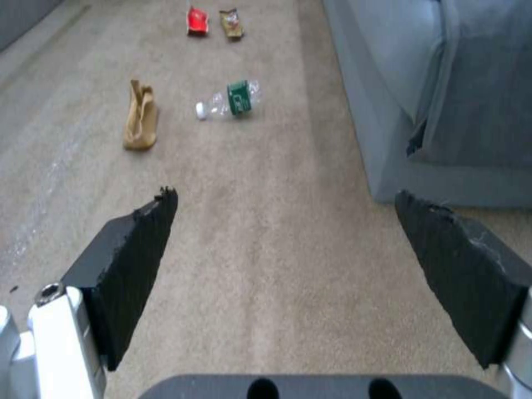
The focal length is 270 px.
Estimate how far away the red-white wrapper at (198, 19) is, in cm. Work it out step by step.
Actual size ≈ 8.6 cm
Edge pixels: (186, 19), (208, 19)
Size in pixels = 208 - 186 = 22 px
Distance = focal length * actual size / size in pixels = 270 * 8.6 / 22 = 105.5 cm
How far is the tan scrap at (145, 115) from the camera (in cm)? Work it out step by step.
Actual size ≈ 7.0 cm
Edge pixels: (129, 114), (157, 116)
Size in pixels = sqrt((157 - 129)^2 + (116 - 114)^2) = 28 px
Distance = focal length * actual size / size in pixels = 270 * 7.0 / 28 = 67.5 cm
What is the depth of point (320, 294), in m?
0.46
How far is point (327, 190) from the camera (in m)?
0.59
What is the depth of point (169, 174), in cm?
62.3
